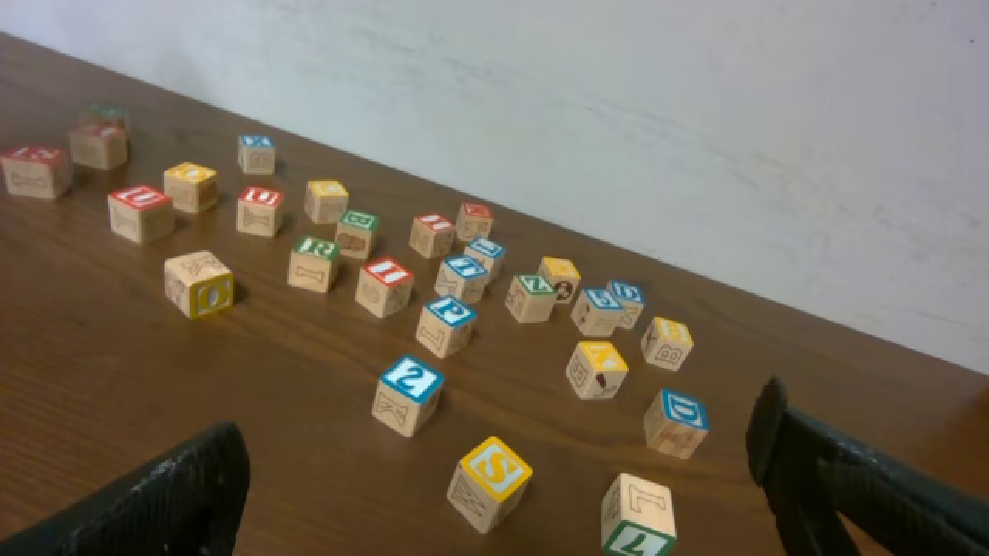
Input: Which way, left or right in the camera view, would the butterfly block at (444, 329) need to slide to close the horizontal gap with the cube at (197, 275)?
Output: left
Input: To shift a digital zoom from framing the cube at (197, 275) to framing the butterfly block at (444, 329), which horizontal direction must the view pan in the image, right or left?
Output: right
